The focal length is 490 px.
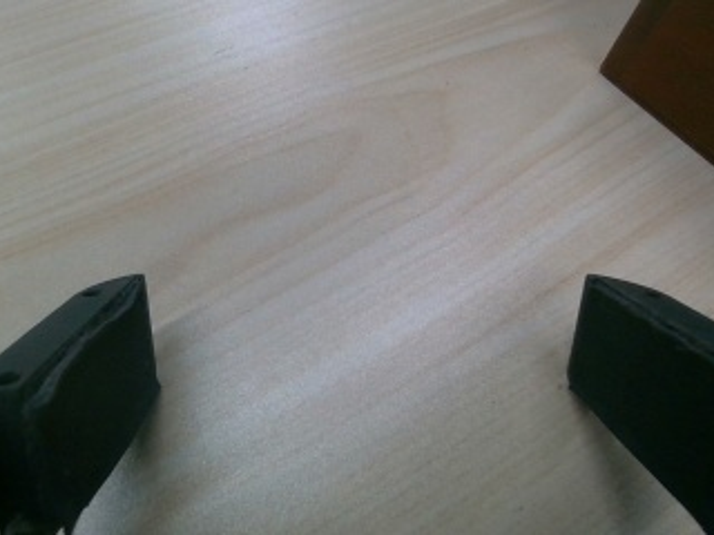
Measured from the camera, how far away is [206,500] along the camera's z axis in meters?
0.090

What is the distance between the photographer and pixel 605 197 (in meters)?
0.129

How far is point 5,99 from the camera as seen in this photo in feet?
0.432

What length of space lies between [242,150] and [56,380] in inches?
3.31

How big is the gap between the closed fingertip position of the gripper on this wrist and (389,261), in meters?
0.012

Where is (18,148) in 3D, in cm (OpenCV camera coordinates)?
(-9.2, -3.3, 12.4)

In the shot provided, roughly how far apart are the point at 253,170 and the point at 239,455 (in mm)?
70

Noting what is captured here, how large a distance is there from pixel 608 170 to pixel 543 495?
8.4 cm

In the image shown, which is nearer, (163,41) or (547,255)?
(547,255)

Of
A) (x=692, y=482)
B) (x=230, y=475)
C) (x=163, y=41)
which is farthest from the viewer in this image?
(x=163, y=41)

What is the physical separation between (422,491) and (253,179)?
0.270 feet

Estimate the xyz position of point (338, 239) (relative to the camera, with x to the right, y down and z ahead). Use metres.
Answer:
(-0.005, -0.007, 0.117)

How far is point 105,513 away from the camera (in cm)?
8.7

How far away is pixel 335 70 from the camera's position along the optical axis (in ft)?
0.474

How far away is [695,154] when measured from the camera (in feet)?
0.450

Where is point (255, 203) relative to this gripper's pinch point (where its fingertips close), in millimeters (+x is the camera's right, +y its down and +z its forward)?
(-25, -24, 7)

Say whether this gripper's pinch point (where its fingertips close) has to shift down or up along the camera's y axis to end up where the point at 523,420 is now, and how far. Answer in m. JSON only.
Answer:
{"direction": "down", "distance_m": 0.023}

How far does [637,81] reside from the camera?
142 millimetres

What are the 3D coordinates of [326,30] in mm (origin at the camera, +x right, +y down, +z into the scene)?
(-10, -75, 153)

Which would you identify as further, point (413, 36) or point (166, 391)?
point (413, 36)

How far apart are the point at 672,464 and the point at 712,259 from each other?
0.236ft

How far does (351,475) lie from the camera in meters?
0.094

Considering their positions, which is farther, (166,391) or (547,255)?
(547,255)

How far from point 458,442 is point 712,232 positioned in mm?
84

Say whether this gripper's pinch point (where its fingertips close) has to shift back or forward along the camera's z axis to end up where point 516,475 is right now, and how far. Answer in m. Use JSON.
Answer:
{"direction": "back", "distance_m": 0.018}

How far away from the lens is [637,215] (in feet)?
0.416

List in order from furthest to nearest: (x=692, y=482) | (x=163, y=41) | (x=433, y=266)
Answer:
(x=163, y=41), (x=433, y=266), (x=692, y=482)
